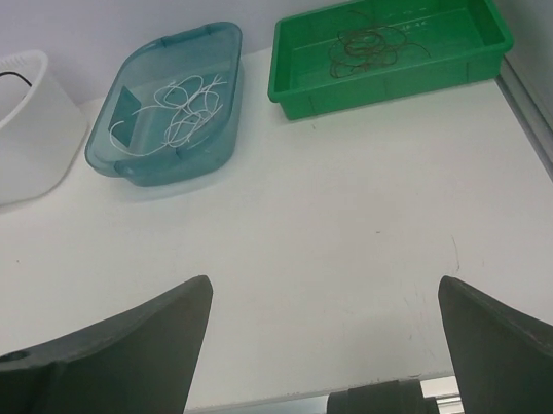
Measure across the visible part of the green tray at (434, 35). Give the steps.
Physical size ≈ 37.6 cm
Edges: (271, 69), (503, 21)
Apparent size = √((503 − 271)² + (69 − 21)²) = 237 px
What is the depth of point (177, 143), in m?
0.720
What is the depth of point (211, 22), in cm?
79.6
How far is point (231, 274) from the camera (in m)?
0.533
